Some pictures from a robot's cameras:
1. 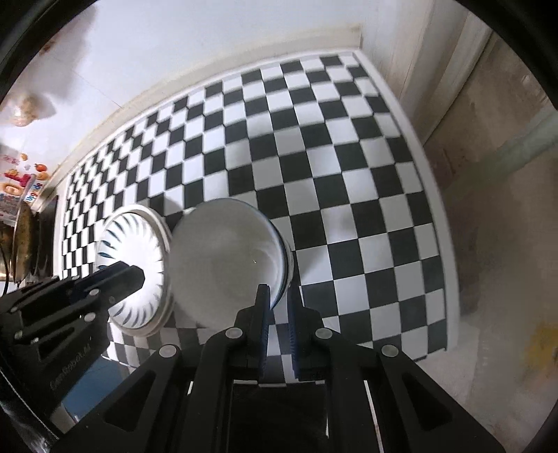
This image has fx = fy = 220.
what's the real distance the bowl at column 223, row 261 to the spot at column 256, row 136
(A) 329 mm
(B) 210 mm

B

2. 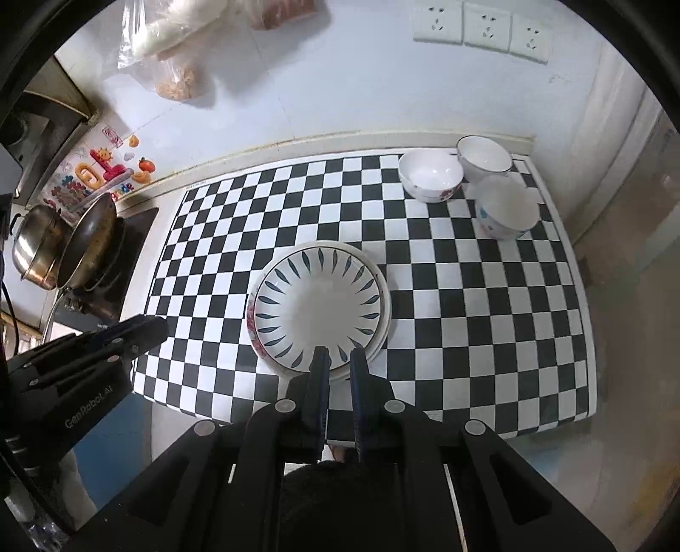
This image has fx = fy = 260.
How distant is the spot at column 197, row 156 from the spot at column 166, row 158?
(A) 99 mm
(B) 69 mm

A

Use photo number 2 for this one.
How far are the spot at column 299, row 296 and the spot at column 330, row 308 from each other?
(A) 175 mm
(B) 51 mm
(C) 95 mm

B

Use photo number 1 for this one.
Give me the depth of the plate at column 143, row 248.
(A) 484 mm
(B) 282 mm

B

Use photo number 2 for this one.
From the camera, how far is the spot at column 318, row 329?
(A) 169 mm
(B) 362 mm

B

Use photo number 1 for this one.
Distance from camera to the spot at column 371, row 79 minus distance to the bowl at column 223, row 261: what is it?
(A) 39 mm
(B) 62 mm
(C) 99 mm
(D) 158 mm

C

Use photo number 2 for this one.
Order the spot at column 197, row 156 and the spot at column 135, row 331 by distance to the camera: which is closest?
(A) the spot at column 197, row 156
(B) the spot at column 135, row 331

B

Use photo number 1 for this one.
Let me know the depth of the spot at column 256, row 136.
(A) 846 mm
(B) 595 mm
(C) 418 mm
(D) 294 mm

D

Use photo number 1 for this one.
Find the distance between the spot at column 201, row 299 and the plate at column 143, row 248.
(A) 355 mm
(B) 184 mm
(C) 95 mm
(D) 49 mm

B

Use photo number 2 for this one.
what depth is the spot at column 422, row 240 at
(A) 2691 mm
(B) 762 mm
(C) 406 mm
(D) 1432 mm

C

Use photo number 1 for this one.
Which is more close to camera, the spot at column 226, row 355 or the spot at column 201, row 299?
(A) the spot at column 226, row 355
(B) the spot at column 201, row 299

A

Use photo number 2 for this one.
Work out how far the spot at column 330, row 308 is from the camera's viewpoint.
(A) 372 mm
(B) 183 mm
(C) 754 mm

A

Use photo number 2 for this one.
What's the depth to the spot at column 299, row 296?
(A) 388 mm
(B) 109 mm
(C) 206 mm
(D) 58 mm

A

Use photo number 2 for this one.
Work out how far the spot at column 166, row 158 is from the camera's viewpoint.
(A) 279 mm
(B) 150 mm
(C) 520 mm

C

